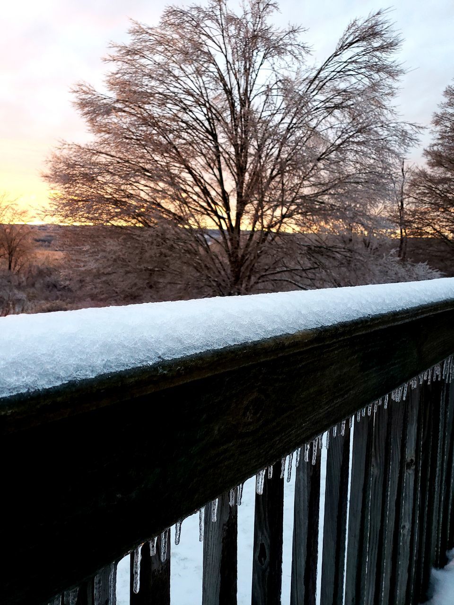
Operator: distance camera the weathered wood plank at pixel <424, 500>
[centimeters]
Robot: ~172.2cm.
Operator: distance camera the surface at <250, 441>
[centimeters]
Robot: ~93.2cm.
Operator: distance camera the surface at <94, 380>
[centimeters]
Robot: ~71.2cm.
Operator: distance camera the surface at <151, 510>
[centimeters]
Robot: ~81.1cm.
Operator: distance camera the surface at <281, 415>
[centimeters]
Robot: ~98.2cm.
